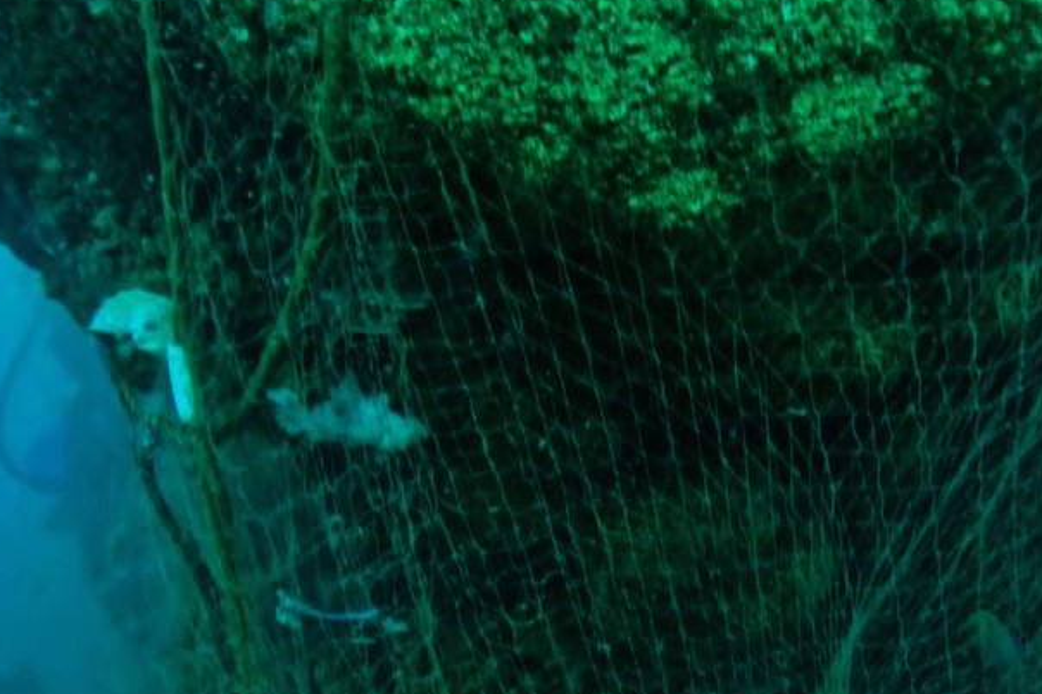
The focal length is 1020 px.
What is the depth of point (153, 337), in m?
2.191
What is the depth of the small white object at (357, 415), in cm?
221.1
